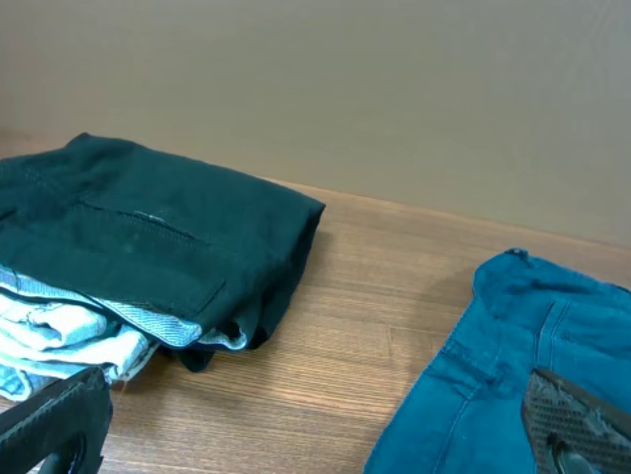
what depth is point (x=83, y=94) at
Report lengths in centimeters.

About 58.0 centimeters

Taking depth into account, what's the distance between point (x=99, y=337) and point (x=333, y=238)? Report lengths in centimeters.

About 29.8 centimeters

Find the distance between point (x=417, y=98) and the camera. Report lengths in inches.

About 21.6 inches

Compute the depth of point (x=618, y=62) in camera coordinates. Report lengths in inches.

About 20.1 inches

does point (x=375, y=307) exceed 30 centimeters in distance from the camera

Yes

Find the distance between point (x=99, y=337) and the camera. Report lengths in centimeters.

About 25.0 centimeters

